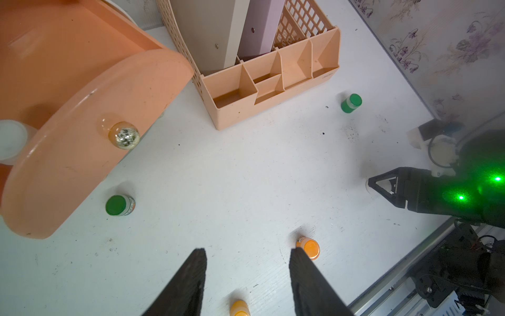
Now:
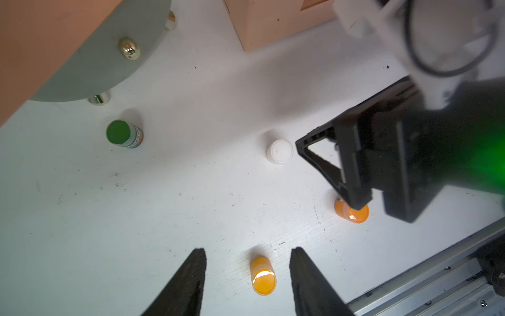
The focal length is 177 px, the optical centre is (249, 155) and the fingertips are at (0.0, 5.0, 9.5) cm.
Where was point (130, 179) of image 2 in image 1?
[122, 243]
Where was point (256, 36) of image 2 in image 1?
[225, 122]
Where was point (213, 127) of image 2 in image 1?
[194, 191]
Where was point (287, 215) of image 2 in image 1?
[258, 259]
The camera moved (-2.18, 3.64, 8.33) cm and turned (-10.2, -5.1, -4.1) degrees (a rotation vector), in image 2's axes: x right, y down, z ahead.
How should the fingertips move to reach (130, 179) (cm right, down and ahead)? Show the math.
Match in image 1: (122, 243)
Lens distortion: small
With the camera's turn undone = (122, 243) rotated by (10.2, 5.1, 4.1) degrees = (147, 195)
Shift in x = 147 - 130 = 17 px
Pixels from centre = 147 - 249 = -102 px
Depth = (focal length · move right - pixels from centre · move ahead) / shift = (177 · (-2.18) - (-102) · 8.33) / 17 = (-385.86 - (-849.66)) / 17 = 463.8 / 17 = 27.3 cm
Right of the camera ≈ -18.4 cm
Down from the camera ≈ 3.5 cm
Offset = (right, down, depth) - fingertips = (-18.4, 3.5, 27.3) - (0.0, 5.0, 9.5) = (-18.4, -1.5, 17.8) cm
Would the fingertips close on that exact spot? no
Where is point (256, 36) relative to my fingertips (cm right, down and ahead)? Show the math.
Match in image 1: (225, 122)
Lens distortion: small, but non-square pixels can throw off triangulation
Depth ≈ 26.0 cm
Right of the camera ≈ 1.1 cm
Down from the camera ≈ -16.3 cm
Offset = (right, down, depth) - fingertips = (1.1, -16.3, 26.0) - (0.0, 5.0, 9.5) = (1.1, -21.3, 16.5) cm
Would the fingertips close on that exact spot? no
